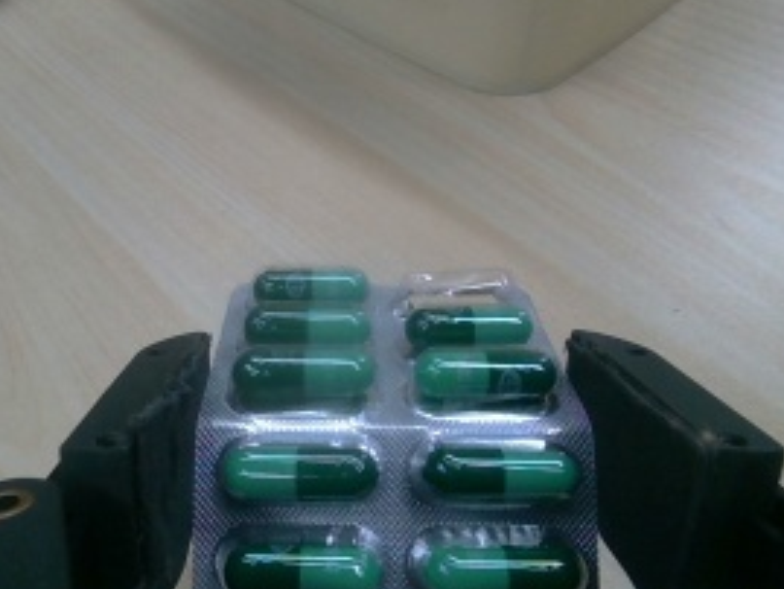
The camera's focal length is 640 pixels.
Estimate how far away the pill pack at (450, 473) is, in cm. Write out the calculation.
Actual size ≈ 4.9 cm
Edge pixels: (196, 473), (593, 473)
Size in pixels = 593 - 196 = 397 px
Distance from the camera = focal length * actual size / size in pixels = 640 * 4.9 / 397 = 7.9 cm
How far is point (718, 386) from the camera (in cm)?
14.6
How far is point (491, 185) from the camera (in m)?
0.189
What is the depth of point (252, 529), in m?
0.077
